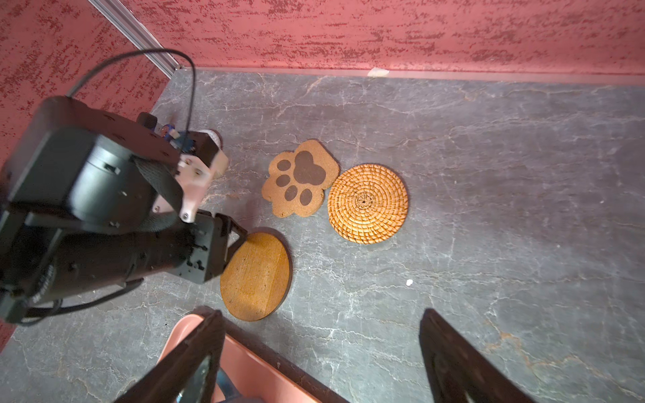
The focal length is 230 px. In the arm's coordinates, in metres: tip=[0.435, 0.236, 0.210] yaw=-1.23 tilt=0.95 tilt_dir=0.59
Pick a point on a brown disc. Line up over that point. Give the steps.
Brown disc: at (256, 276)
Going straight down, the gripper lands at: (372, 314)
Gap right in the picture: about -0.150 m
Gap up in the picture: about 0.046 m
Picture right, in the arm's axes = (cos(yaw), sin(yaw)) = (cos(-1.23), sin(-1.23)) = (0.334, -0.942)
Picture up, in the arm's axes = (-sin(yaw), cos(yaw)) = (0.942, 0.334)
Move = gap right * picture right + gap up * picture up = -0.150 * (0.334, -0.942) + 0.046 * (0.942, 0.334) = (-0.007, 0.157) m
Target = tip + move = (0.435, 0.236) + (-0.007, 0.157) = (0.428, 0.393) m
Distance to move = sqrt((-0.007)^2 + 0.157^2) = 0.157 m
Lined up before moving (within 0.02 m)? 0.157 >= 0.02, so no
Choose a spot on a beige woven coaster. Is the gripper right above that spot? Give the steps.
Beige woven coaster: at (368, 195)
Going straight down, the gripper lands at: (372, 314)
Gap right in the picture: about 0.011 m
Gap up in the picture: about 0.136 m
Picture right, in the arm's axes = (cos(yaw), sin(yaw)) = (cos(-1.23), sin(-1.23)) = (0.334, -0.942)
Picture up, in the arm's axes = (-sin(yaw), cos(yaw)) = (0.942, 0.334)
Move = gap right * picture right + gap up * picture up = 0.011 * (0.334, -0.942) + 0.136 * (0.942, 0.334) = (0.132, 0.035) m
Target = tip + move = (0.435, 0.236) + (0.132, 0.035) = (0.567, 0.271) m
Distance to move = sqrt(0.132^2 + 0.035^2) = 0.137 m
Lined up (within 0.02 m)? 0.137 >= 0.02, so no
